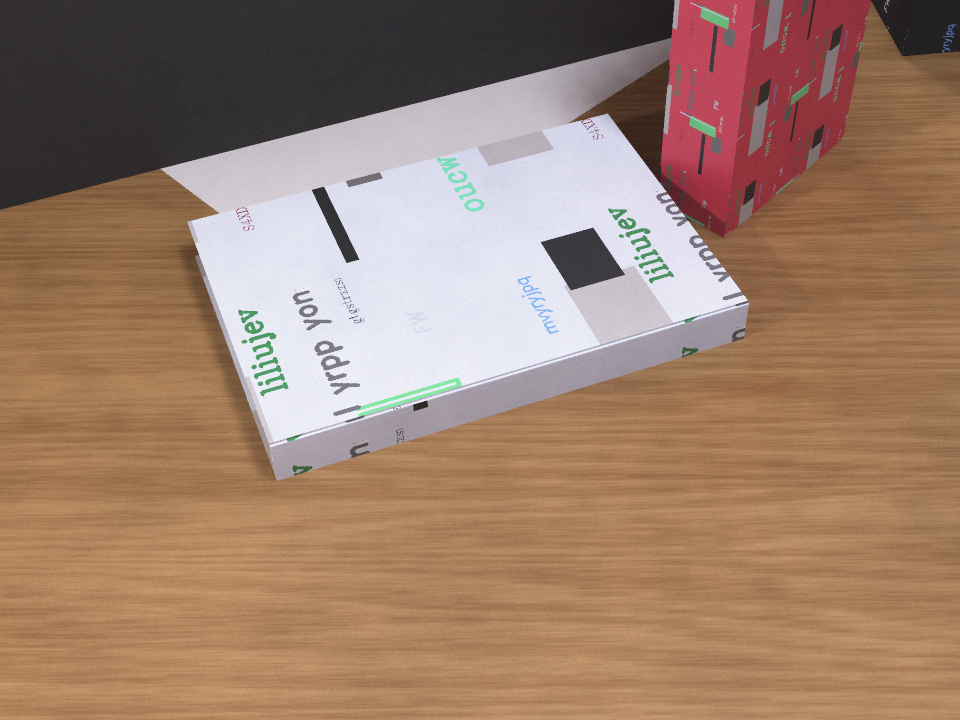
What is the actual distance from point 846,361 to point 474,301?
147 millimetres

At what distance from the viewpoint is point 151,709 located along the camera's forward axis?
1.491 ft

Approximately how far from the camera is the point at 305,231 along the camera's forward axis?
58.3 cm

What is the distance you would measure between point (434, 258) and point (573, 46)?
174 mm

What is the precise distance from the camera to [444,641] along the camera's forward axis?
469 mm

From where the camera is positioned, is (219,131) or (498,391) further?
(219,131)

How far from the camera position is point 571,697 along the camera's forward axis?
1.489ft

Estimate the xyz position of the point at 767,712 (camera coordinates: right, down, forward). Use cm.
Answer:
(9.1, 11.1, 44.8)

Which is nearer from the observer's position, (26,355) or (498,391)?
(498,391)

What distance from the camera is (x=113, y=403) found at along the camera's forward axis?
54.7 cm

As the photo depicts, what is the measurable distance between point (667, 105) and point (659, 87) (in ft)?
0.33

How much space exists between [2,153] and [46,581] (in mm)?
211

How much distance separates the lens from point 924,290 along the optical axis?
1.900ft

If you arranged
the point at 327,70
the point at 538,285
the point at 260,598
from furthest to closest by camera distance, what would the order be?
the point at 327,70 → the point at 538,285 → the point at 260,598

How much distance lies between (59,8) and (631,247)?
9.88 inches

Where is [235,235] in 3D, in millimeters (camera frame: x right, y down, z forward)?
(-100, -51, 582)

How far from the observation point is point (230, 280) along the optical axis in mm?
564

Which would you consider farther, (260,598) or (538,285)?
(538,285)

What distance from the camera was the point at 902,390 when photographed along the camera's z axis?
541 mm

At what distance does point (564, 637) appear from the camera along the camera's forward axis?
1.539 feet

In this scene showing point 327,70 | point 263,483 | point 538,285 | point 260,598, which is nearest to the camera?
point 260,598

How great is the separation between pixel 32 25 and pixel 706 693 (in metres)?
0.37

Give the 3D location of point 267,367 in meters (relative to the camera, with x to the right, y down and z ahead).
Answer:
(-0.079, 0.003, 0.530)
